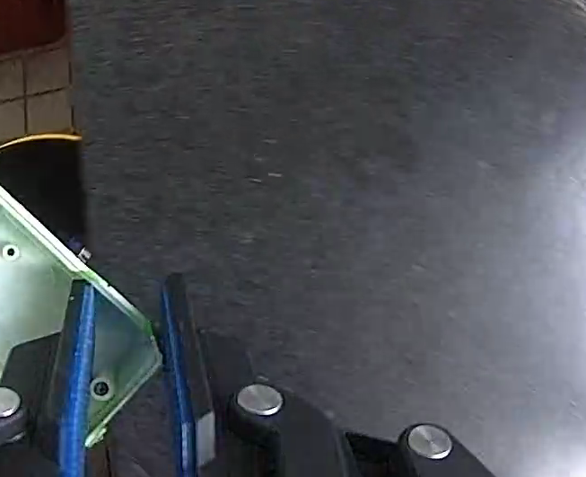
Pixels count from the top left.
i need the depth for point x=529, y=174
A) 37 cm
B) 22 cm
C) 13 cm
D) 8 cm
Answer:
B
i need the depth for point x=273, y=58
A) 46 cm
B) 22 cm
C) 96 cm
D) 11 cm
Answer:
B
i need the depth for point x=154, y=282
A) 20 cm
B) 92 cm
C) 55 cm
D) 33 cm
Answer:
A
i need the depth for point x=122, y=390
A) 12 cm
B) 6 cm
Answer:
A
